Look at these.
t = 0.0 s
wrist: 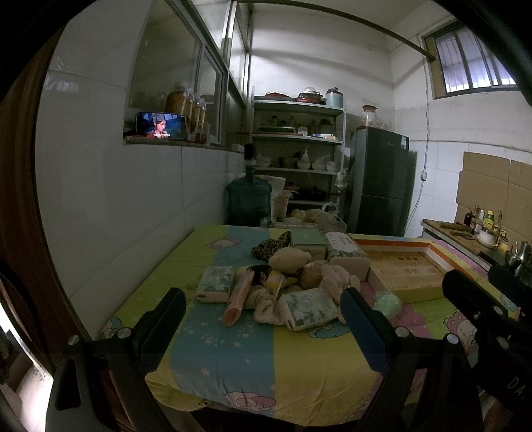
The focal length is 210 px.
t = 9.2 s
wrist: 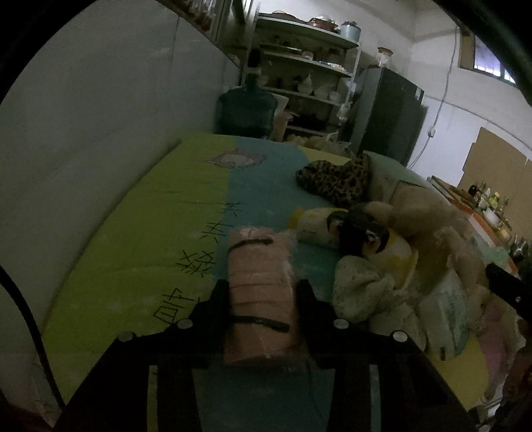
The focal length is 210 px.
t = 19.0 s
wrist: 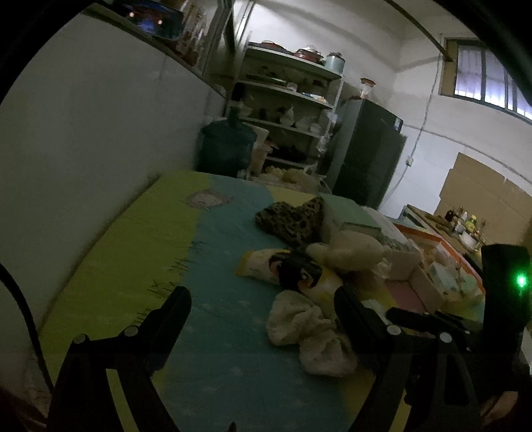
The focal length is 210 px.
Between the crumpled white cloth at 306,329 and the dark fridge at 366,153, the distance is 2.09 m.
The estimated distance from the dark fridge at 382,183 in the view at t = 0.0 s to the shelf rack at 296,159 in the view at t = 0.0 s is 0.98 m.
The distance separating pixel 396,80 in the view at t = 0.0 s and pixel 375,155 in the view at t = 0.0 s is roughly 1.50 m.
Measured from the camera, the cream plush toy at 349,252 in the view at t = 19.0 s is 0.16 m away.
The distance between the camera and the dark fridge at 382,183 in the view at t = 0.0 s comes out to 1.85 m.
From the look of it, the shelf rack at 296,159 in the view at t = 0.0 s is 2.11 m from the camera.
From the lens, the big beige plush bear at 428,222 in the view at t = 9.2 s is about 0.12 m away.
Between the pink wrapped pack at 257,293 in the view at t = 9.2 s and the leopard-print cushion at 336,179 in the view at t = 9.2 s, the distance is 0.19 m.
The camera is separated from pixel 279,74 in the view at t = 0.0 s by 1.98 m.
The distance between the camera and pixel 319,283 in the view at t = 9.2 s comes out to 0.14 m.
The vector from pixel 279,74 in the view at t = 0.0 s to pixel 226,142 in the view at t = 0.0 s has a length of 1.39 m.
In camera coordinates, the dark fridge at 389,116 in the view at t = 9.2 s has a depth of 1.45 m.
